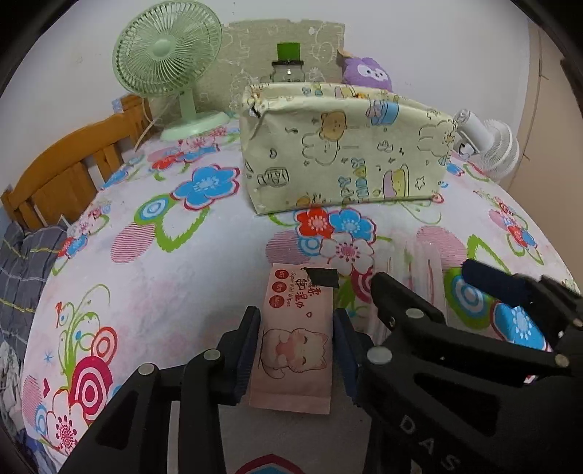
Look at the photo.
[request] how far away is the point at (x=176, y=333) from the flowered tablecloth at (x=153, y=291)
[reply] Best guess: 1.6 inches.
[request] Can you tell how far the flowered tablecloth at (x=153, y=291) is from the camera?
[reply] Somewhere near 5.5 inches.
[request] what depth is the point at (x=333, y=91) at
[reply] It's roughly 9.1 inches from the lens.
[request] What's the distance between the point at (x=333, y=91) and the point at (x=335, y=148)?
[reply] ~6.1 inches
[request] Would you say the point at (x=176, y=333) is behind the point at (x=335, y=148), depth-wise, from the camera's view?
[reply] no
